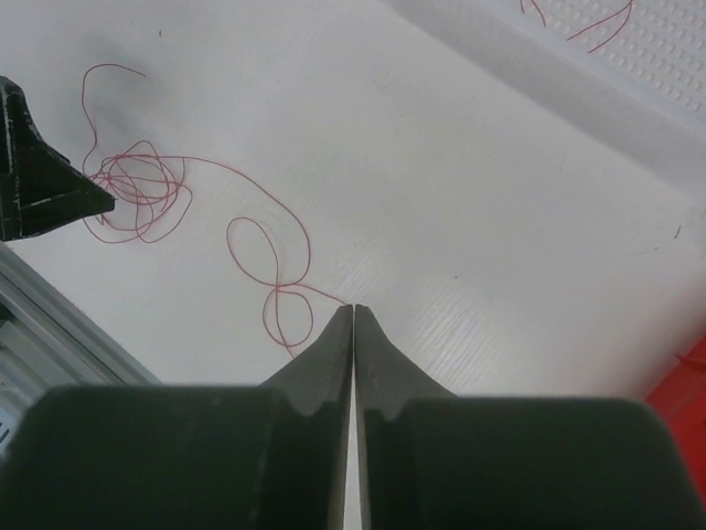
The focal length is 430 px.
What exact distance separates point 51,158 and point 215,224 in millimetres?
161

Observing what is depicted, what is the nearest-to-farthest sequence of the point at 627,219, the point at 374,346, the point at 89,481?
1. the point at 89,481
2. the point at 374,346
3. the point at 627,219

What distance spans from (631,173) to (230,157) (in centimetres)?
38.1

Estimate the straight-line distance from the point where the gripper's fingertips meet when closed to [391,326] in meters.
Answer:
0.267

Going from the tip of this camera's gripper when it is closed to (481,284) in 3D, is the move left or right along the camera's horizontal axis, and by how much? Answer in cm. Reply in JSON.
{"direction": "right", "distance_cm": 11.4}

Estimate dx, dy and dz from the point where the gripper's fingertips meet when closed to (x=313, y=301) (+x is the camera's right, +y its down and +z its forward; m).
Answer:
(-0.044, 0.017, 0.269)

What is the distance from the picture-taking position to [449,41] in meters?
0.411

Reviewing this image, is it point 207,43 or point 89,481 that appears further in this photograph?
point 207,43

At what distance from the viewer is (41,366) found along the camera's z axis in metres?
0.436

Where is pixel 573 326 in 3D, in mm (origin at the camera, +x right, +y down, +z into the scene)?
(194, 55, 395)

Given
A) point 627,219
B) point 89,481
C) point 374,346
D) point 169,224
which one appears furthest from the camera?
point 169,224

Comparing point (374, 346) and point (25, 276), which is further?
point (25, 276)

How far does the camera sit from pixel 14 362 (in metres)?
0.438

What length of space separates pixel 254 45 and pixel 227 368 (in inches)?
12.68

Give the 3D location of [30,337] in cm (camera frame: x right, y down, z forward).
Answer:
(-34.2, 7.4, 43.7)

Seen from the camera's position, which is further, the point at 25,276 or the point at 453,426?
the point at 25,276

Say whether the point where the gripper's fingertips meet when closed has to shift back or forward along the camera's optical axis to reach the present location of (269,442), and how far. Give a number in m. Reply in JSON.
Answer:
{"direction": "back", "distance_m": 0.117}

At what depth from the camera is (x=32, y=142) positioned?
10.47 inches

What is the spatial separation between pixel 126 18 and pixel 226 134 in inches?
6.50

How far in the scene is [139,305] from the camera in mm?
430

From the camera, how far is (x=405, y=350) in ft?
1.347

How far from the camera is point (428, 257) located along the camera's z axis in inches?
16.12

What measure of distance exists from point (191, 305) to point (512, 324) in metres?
0.311

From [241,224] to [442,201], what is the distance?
198 millimetres

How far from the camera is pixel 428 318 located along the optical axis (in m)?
0.409

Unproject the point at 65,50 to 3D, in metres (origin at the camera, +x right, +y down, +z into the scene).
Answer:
(-0.309, -0.224, 0.444)

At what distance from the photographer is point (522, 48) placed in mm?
401
